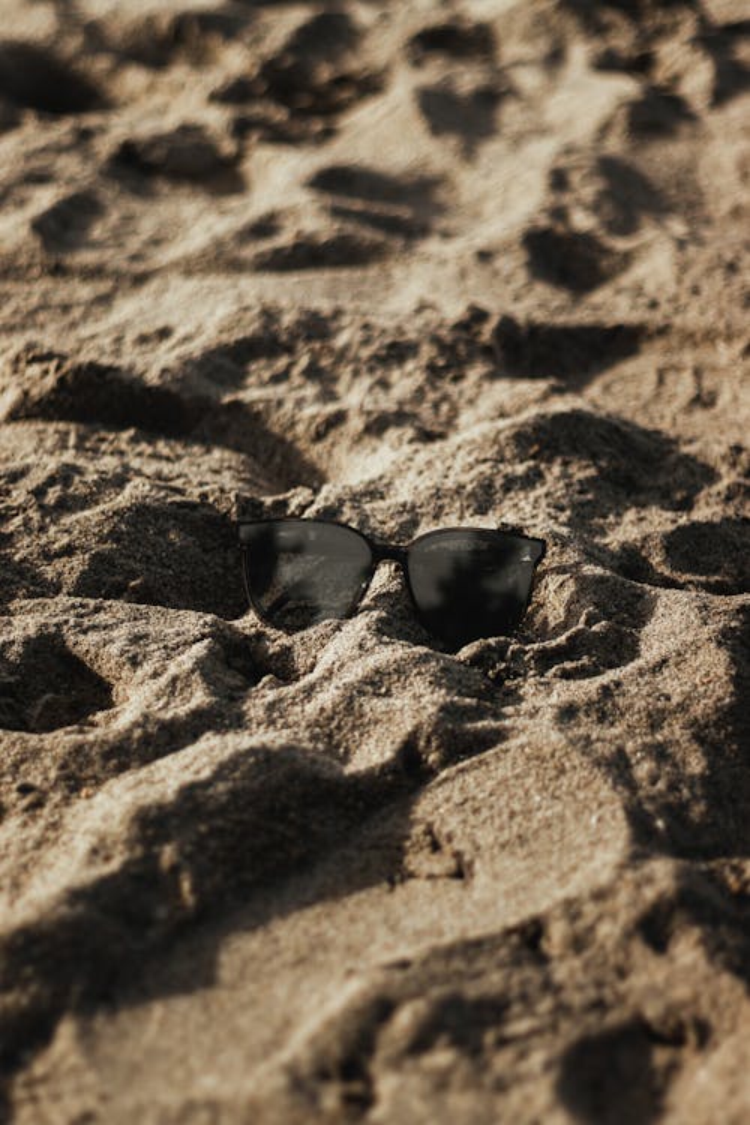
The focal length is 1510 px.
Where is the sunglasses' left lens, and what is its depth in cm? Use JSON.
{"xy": [303, 570], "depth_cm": 72.2}
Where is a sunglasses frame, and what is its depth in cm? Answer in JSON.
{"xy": [377, 558], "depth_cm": 72.7}
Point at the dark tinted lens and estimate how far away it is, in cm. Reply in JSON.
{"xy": [471, 582], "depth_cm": 71.2}
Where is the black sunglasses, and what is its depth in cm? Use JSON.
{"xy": [429, 566], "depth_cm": 72.1}
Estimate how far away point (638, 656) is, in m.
0.682
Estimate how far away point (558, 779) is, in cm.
61.5
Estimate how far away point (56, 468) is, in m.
0.788
